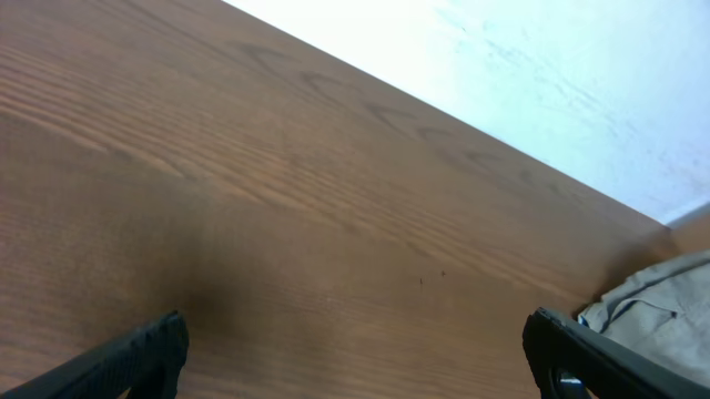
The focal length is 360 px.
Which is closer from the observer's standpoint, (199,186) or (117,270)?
(117,270)

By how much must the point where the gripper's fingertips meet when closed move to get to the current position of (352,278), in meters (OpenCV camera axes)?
(-0.004, 0.042, 0.251)

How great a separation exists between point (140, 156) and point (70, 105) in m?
0.074

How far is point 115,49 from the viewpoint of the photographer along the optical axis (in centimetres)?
37.3

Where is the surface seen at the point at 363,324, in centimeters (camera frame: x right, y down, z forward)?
(0.5, 11.1, 32.2)

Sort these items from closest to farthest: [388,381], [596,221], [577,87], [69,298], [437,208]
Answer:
1. [69,298]
2. [388,381]
3. [437,208]
4. [577,87]
5. [596,221]

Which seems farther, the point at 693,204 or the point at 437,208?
the point at 693,204

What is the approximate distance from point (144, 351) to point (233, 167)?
29.7 cm

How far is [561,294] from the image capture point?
505 millimetres

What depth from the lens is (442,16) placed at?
54.7cm

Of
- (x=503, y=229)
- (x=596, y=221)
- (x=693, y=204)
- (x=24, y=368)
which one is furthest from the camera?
(x=693, y=204)

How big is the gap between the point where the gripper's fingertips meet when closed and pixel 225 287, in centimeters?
21.5

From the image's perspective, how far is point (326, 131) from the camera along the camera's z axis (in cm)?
46.5

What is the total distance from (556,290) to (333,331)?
1.181 feet

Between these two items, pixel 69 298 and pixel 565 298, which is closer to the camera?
pixel 69 298

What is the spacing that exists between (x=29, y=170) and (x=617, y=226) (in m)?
0.944

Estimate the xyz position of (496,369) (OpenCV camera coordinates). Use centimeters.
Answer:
(14.1, 17.3, 36.5)

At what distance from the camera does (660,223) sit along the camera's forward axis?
92.0 centimetres

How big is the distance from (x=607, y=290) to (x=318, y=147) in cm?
51.5

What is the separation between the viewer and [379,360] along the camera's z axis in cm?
30.8

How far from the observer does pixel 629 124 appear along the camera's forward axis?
0.690m

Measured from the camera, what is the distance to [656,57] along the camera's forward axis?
1.945ft

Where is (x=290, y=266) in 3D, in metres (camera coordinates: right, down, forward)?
(-0.060, 0.059, 0.321)

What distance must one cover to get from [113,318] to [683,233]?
118.5 cm

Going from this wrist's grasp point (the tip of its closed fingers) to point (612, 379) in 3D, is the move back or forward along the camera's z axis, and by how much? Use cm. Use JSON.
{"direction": "back", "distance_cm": 3.2}

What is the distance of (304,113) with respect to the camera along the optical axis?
0.466m

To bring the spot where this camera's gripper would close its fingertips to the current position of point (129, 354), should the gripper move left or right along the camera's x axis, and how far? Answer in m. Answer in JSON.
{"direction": "left", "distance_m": 0.045}
